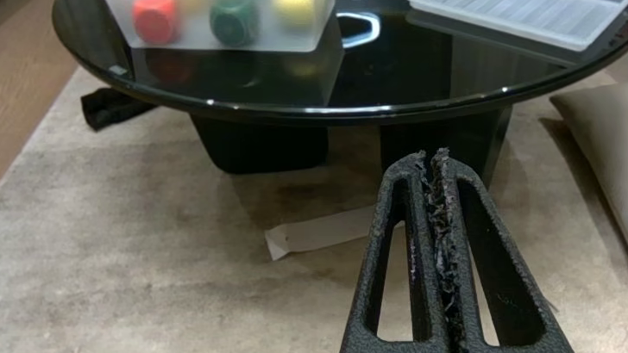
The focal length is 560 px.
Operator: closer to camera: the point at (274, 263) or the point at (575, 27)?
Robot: the point at (575, 27)
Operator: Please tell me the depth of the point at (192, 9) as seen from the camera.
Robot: 26.8 in
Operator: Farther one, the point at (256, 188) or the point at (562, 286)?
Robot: the point at (256, 188)
